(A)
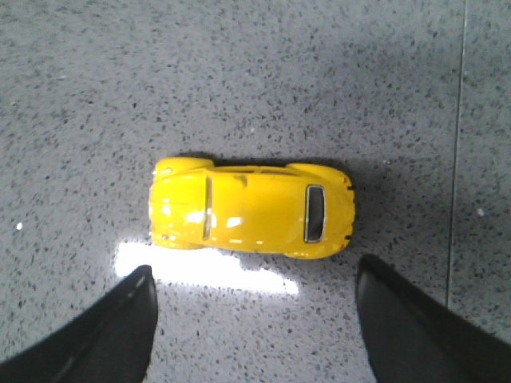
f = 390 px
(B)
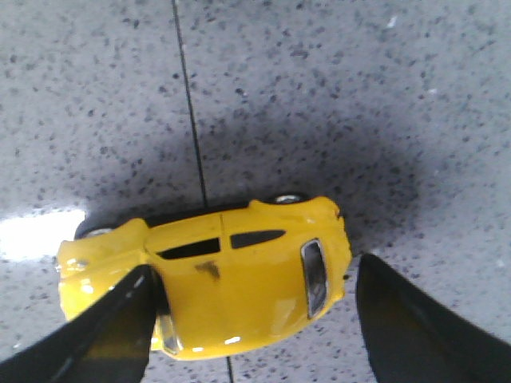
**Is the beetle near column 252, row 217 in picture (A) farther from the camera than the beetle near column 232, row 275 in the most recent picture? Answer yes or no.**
yes

